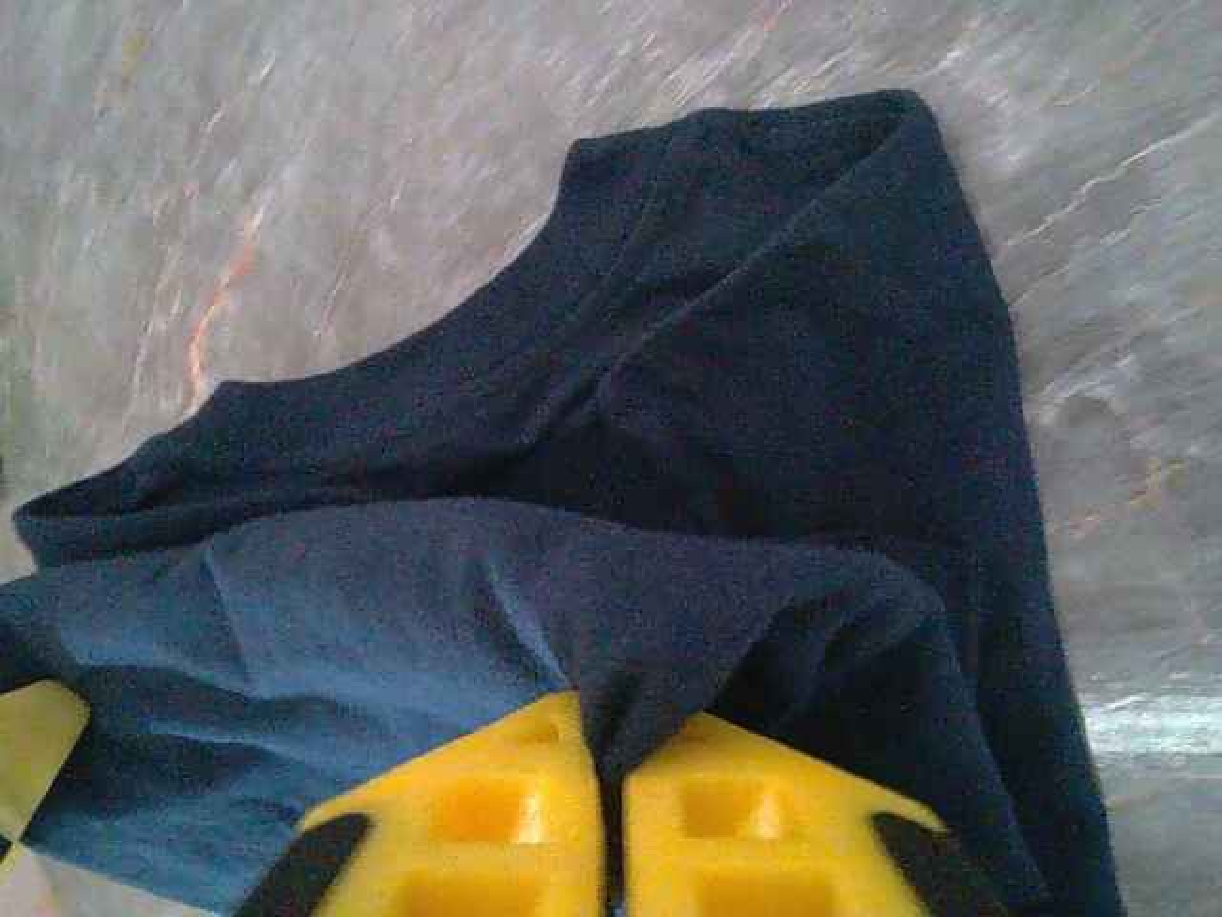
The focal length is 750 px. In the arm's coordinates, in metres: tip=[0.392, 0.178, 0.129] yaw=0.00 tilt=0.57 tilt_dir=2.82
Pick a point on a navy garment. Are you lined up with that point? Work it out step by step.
Navy garment: at (764, 478)
Spot straight below the gripper: (837, 506)
Gap right in the image: about -0.017 m
Gap up in the image: about 0.005 m
Image right, in the arm's axes = (cos(yaw), sin(yaw)) = (cos(0.00), sin(0.00)) = (1.000, 0.000)
Image up, in the arm's axes = (-sin(yaw), cos(yaw)) = (0.000, 1.000)
Move = gap right * image right + gap up * image up = -0.017 * (1.000, 0.000) + 0.005 * (0.000, 1.000) = (-0.017, 0.005) m
Target = tip + move = (0.392, 0.178) + (-0.017, 0.005) = (0.375, 0.183) m
Length of the move = sqrt((-0.017)^2 + 0.005^2) = 0.018 m
Lined up (within 0.02 m)? 0.018 < 0.02, so yes
